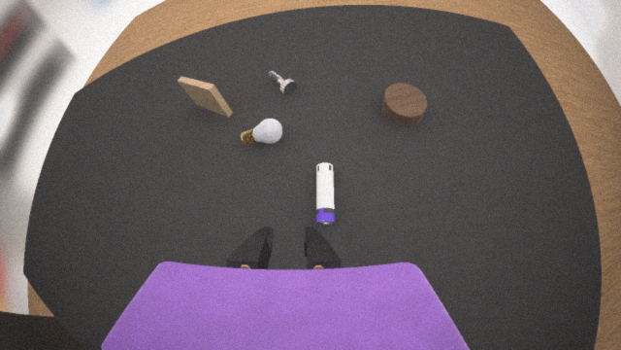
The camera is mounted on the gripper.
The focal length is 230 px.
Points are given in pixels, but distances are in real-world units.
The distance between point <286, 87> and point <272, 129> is 7.8cm.
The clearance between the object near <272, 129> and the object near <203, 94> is 5.6cm.
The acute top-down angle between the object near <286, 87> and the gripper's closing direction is 52°.
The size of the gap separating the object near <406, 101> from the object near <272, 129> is 13.3cm.
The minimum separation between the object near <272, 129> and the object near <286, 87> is 5.1cm.
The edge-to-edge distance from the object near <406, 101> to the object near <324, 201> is 10.0cm.
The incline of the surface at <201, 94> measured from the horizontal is 90°.
